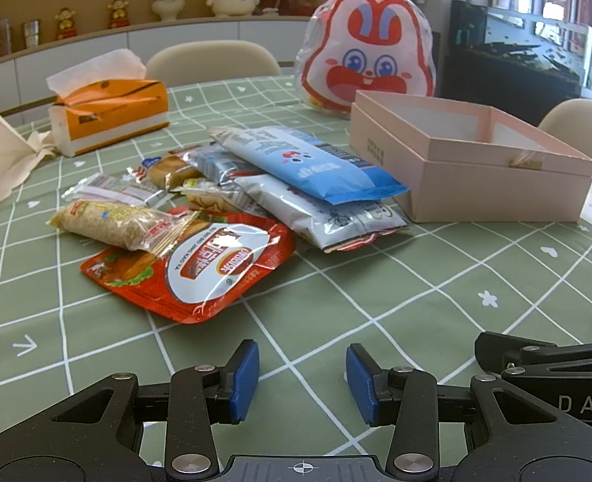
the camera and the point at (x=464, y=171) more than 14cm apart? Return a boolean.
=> true
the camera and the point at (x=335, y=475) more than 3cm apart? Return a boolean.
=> true
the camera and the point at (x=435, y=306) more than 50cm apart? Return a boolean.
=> false
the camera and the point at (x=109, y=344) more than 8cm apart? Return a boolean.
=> true
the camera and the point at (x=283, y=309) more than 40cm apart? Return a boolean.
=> false
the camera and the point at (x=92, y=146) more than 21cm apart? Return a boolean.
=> true
